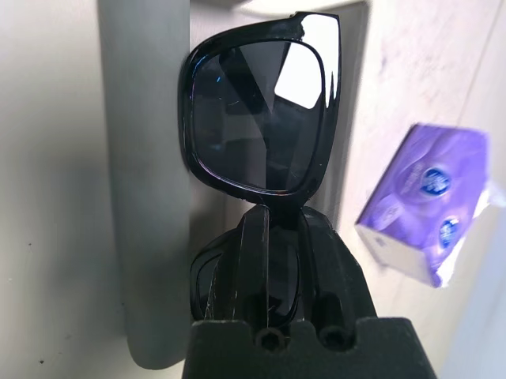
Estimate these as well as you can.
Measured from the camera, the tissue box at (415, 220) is 25 cm away.
